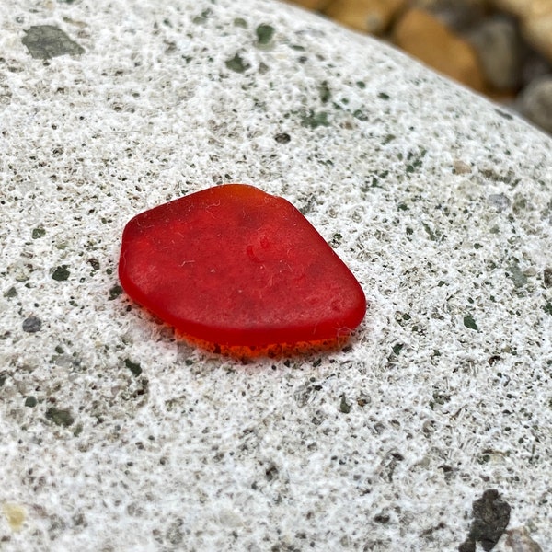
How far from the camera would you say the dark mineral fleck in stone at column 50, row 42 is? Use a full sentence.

The distance from the camera to the dark mineral fleck in stone at column 50, row 42 is 81 millimeters.

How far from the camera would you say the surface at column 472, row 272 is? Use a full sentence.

The distance from the camera to the surface at column 472, row 272 is 77 millimeters.

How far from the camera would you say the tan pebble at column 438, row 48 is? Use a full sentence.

The distance from the camera to the tan pebble at column 438, row 48 is 153 millimeters.

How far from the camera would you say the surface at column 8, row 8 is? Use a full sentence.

The distance from the camera to the surface at column 8, row 8 is 81 millimeters.

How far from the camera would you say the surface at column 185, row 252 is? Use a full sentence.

The distance from the camera to the surface at column 185, row 252 is 72 millimeters.

